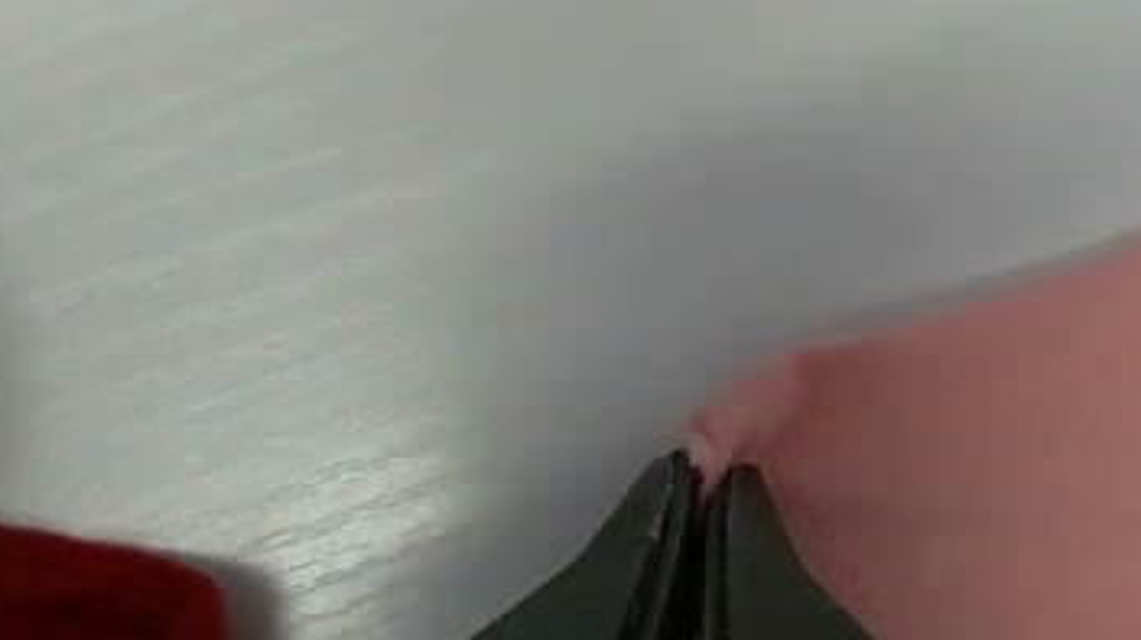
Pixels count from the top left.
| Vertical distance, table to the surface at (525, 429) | 0 mm. |
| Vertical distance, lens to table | 157 mm. |
